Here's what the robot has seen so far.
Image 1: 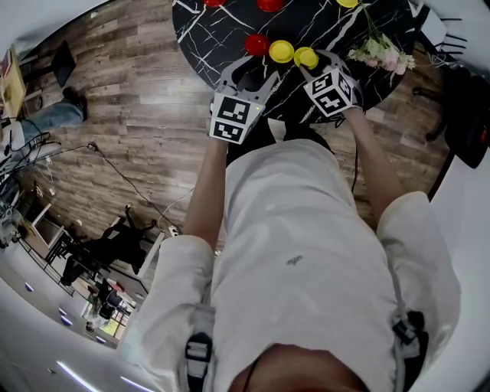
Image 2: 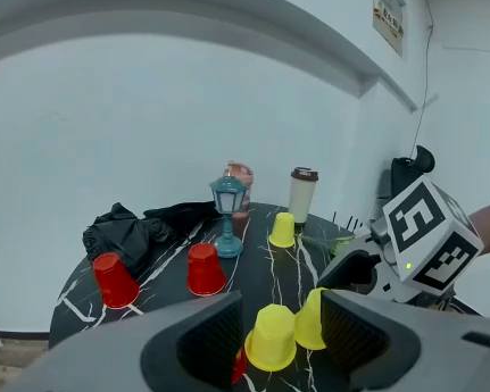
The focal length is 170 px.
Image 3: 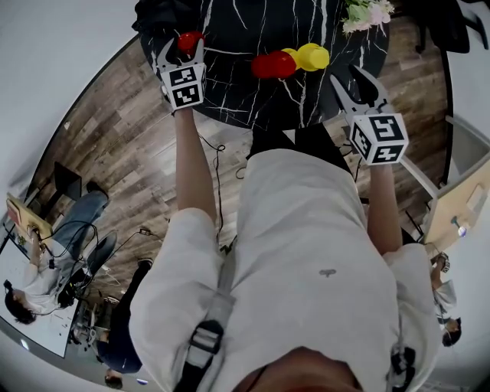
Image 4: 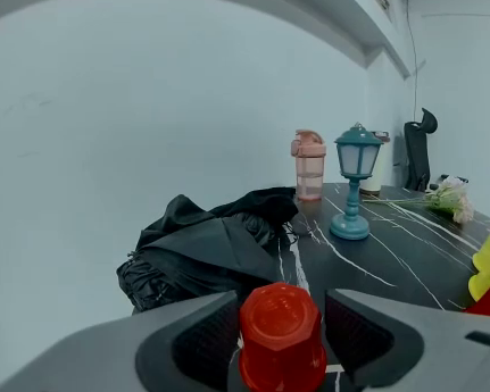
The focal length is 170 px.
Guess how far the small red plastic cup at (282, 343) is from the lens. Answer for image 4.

The depth is 0.080 metres.

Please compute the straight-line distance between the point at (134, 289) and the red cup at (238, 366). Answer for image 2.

They're about 0.227 metres apart.

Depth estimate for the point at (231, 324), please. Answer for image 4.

The camera is 0.093 metres from the point at (231, 324).

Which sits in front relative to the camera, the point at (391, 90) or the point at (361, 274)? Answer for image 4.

Going with the point at (361, 274).

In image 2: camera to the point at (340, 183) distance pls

I'd estimate 1.000 metres.

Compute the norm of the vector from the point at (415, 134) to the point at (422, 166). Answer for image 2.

About 0.327 metres apart.

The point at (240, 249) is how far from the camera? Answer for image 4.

Maybe 0.183 metres.

